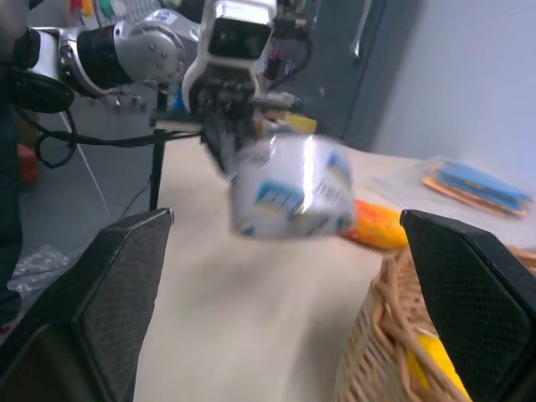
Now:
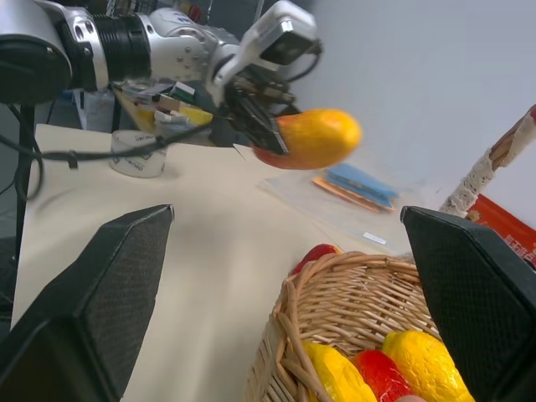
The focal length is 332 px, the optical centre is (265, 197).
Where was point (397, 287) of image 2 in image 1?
hidden
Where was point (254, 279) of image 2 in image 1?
[355, 269]
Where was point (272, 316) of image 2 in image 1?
[371, 285]
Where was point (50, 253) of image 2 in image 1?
[177, 231]
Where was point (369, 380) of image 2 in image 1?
hidden
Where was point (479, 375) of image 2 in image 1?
on the gripper
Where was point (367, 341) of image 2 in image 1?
hidden
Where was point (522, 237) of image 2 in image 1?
out of view
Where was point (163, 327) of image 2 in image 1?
[267, 300]
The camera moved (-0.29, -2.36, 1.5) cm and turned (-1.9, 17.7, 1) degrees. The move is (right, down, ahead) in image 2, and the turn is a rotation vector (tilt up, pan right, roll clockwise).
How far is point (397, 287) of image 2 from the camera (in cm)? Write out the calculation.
In image 1: hidden, so can't triangulate
Estimated depth ~ 28.3 cm
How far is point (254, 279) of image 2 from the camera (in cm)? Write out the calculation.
In image 1: (355, 269)
Lens distortion: small
Without the rotation = (355, 269) rotated by (1.9, -17.7, -1) degrees = (251, 255)
Shift in y = 255 - 279 = -24 px
Pixels from centre = 255 - 197 = 58 px
Depth = (focal length * move down - pixels from centre * move ahead) / shift = (332 * (-2.36) - 58 * 1.5) / (-24) = (-783.52 - 87) / (-24) = -870.52 / (-24) = 36.3 cm
